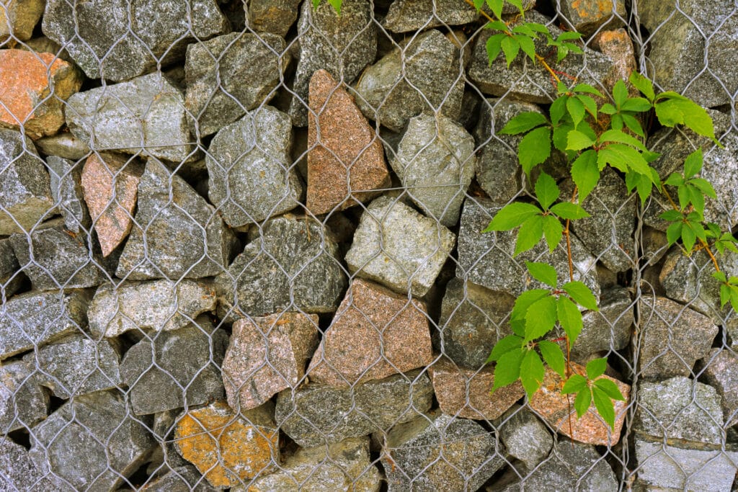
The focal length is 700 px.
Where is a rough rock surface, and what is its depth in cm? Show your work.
Location: (372, 337)
Opposite edges: (308, 371), (426, 309)
Apparent size = sqrt((426 - 308)**2 + (371 - 309)**2) = 133 px
Actual size ~ 20.3 cm
Distance = focal length * actual size / apparent size = 700 * 20.3 / 133 = 106.8 cm
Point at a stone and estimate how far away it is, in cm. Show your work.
Location: (352, 408)
Opposite edges: (277, 422), (432, 392)
Apparent size = sqrt((432 - 277)**2 + (422 - 392)**2) = 158 px
Actual size ~ 24.2 cm
Distance = focal length * actual size / apparent size = 700 * 24.2 / 158 = 107.2 cm
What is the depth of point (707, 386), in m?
1.071
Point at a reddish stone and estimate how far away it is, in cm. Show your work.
Location: (339, 148)
Opposite edges: (325, 70), (349, 206)
Apparent size = sqrt((349 - 325)**2 + (206 - 70)**2) = 138 px
Actual size ~ 20.6 cm
Distance = focal length * actual size / apparent size = 700 * 20.6 / 138 = 104.5 cm
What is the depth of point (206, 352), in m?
1.073
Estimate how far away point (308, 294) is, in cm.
105.8
